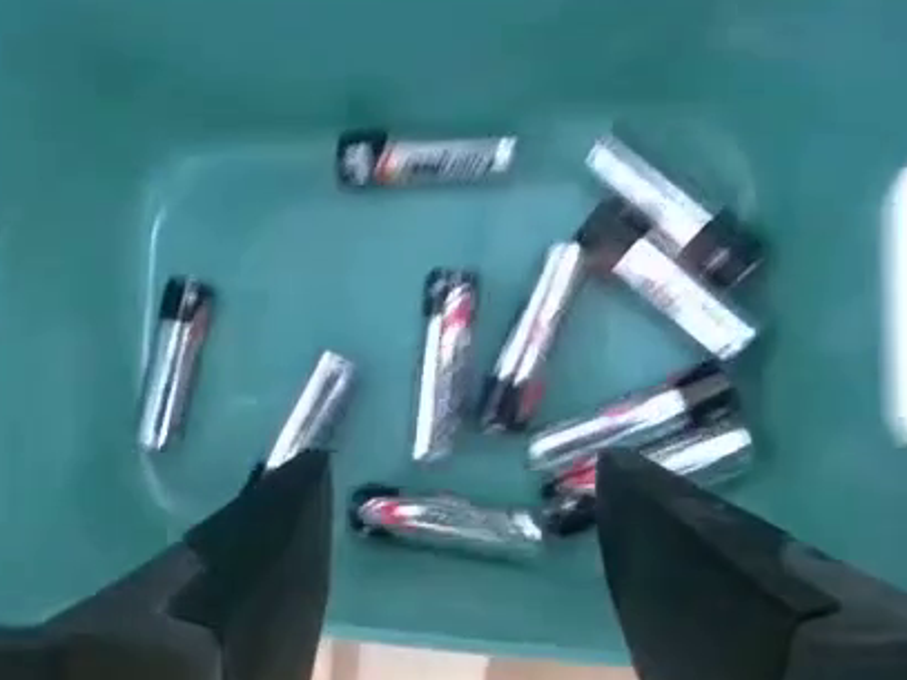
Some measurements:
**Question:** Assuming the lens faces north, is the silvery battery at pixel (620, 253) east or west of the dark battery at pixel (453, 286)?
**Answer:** East.

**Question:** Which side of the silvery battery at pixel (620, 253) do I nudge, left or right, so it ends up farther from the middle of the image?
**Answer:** Left.

